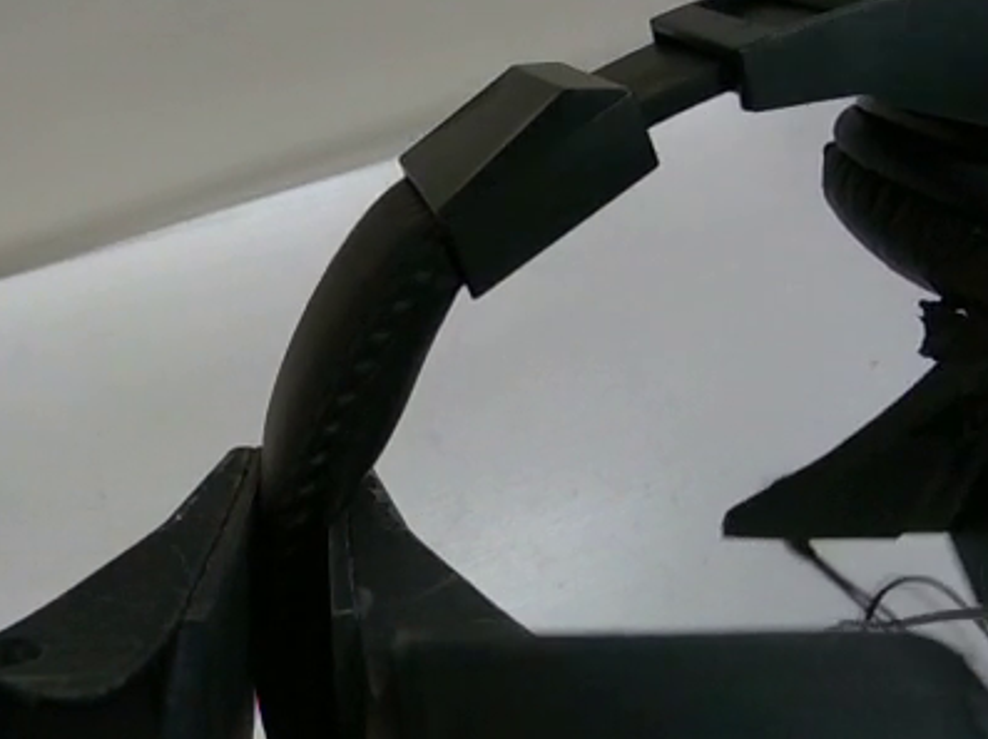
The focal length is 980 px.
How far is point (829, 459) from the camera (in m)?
0.342
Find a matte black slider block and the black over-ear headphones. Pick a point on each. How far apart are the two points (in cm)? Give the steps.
Matte black slider block: at (548, 145), depth: about 9.7 cm
Black over-ear headphones: at (984, 158), depth: about 10.9 cm
Gap in the image plane: about 5.2 cm
Depth gap = 10.9 - 9.7 = 1.2 cm
Distance = sqrt(gap in the image plane^2 + depth gap^2) = sqrt(5.2^2 + 1.2^2) = 5.3 cm
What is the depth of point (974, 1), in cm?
9.8
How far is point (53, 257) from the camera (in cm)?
67.6
